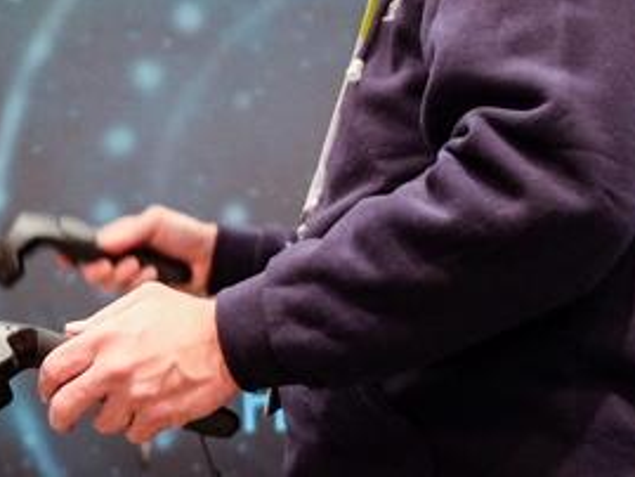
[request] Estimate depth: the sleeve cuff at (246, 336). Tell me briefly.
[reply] 106.1 centimetres, roughly.
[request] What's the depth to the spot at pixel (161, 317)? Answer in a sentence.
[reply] It's 108.5 centimetres away.
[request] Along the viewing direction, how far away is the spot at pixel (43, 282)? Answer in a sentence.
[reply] It's about 193.2 centimetres away.
